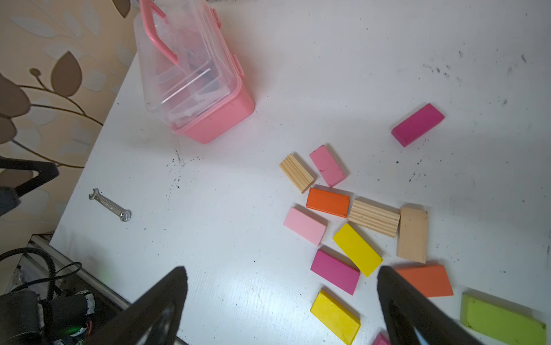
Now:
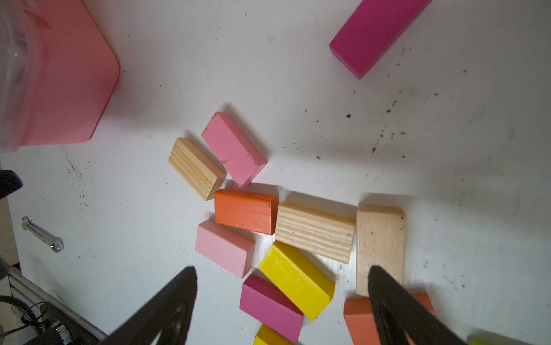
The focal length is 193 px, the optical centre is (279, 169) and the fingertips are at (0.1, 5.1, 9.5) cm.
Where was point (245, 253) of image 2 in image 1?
[325, 227]
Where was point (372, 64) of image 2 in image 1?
[411, 142]
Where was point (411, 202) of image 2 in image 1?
[429, 209]
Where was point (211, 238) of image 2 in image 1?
[300, 216]
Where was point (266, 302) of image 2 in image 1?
[333, 262]
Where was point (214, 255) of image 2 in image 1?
[299, 228]
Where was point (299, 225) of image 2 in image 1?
[366, 212]
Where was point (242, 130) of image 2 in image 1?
[333, 158]
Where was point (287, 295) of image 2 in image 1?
[350, 257]
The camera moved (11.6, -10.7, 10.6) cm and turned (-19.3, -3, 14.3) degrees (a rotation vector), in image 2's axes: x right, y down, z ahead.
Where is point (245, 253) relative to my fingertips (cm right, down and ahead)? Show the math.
Same point in image 1: (325, 227)
Lens distortion: small
With the camera's turn undone = (325, 227) rotated by (19.3, 3, -14.3) degrees = (339, 147)
Shift in y = 147 − 253 = -106 px
Pixels from centre = 147 − 169 = -22 px
Depth = (focal length × move down − pixels from centre × move ahead) / shift = (193 × (-10.7) − (-22) × 10.6) / (-106) = (-2065.1 − (-233.2)) / (-106) = -1831.9 / (-106) = 17.3 cm
Right of the camera ≈ -3.1 cm
Down from the camera ≈ 7.1 cm
From the fingertips = (right, down, depth) − fingertips = (-3.1, 7.1, 17.3) − (0.1, 5.1, 9.5) = (-3.2, 2.0, 7.8) cm
Would the fingertips close on that exact spot? no
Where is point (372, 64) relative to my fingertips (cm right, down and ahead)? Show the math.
Same point in image 1: (411, 142)
Lens distortion: small
With the camera's turn undone = (411, 142) rotated by (19.3, 3, -14.3) degrees = (426, 25)
Shift in x = 426 − 372 = 54 px
Pixels from centre = 426 − 279 = 147 px
Depth = (focal length × move right − pixels from centre × move ahead) / shift = (193 × 11.6 − 147 × 10.6) / 54 = (2238.8 − 1558.2) / 54 = 680.6 / 54 = 12.6 cm
Right of the camera ≈ 6.1 cm
Down from the camera ≈ -6.4 cm
From the fingertips = (right, down, depth) − fingertips = (6.1, -6.4, 12.6) − (0.1, 5.1, 9.5) = (6.0, -11.5, 3.1) cm
Would the fingertips close on that exact spot? no
